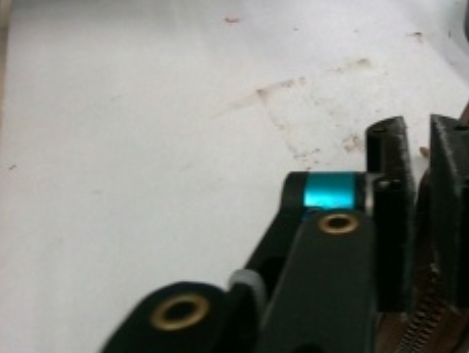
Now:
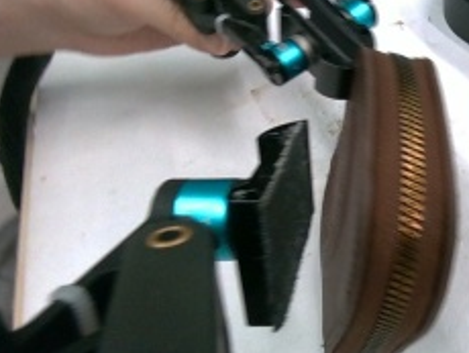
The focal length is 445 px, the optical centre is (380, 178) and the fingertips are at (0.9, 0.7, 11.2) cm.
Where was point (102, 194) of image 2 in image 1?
[85, 194]
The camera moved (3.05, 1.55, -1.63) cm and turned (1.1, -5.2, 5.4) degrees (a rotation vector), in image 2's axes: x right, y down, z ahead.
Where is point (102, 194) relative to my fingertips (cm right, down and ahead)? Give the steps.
Same point in image 1: (85, 194)
Lens distortion: small
Corrected for the turn = (85, 194) rotated by (-1.1, 5.2, -5.4) degrees = (143, 226)
Shift in x = 143 − 102 = 41 px
Pixels from centre = 143 − 380 = -237 px
Depth = (focal length × move right − pixels from centre × move ahead) ÷ shift = (445 × 3.05 − (-237) × (-1.63)) ÷ 41 = (1357.25 − 386.31) ÷ 41 = 970.94 ÷ 41 = 23.7 cm
Right of the camera = (x − centre x) × depth ÷ focal length = (102 − 380) × 23.7 ÷ 445 = -14.8 cm
Down from the camera = (y − centre y) × depth ÷ focal length = (194 − 178) × 23.7 ÷ 445 = 0.9 cm
Offset = (right, down, depth) − fingertips = (-14.8, 0.9, 23.7) − (0.9, 0.7, 11.2) = (-15.7, 0.2, 12.5) cm
Between the fingers? no
